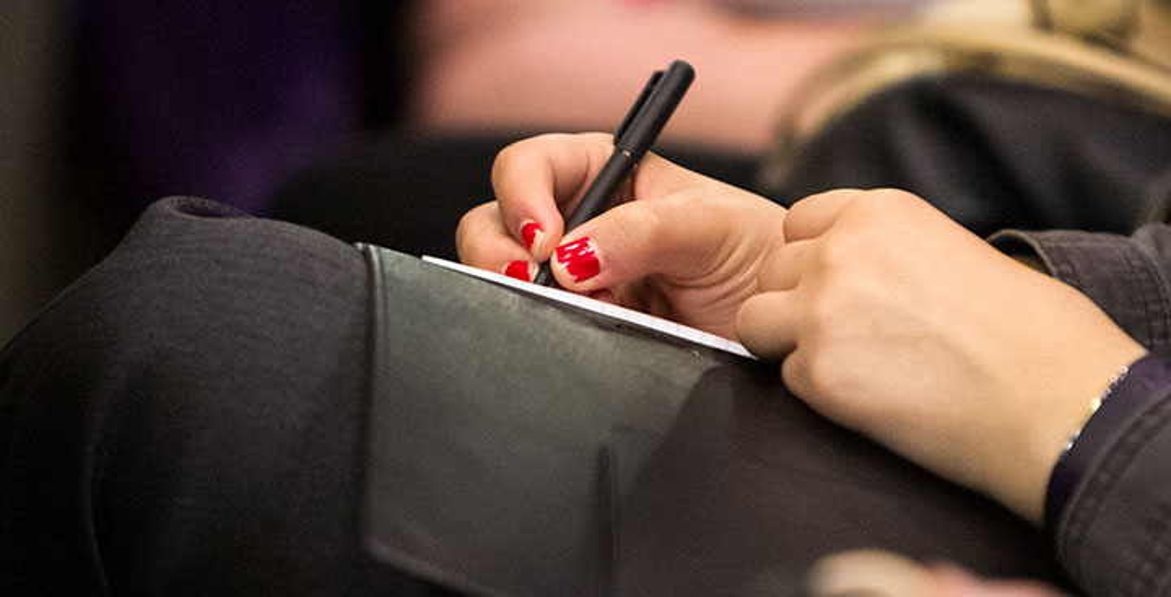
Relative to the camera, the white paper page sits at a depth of 481 mm.
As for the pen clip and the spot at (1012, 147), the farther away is the spot at (1012, 147).
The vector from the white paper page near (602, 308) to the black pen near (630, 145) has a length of 91 mm.
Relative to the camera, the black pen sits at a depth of 554 mm.
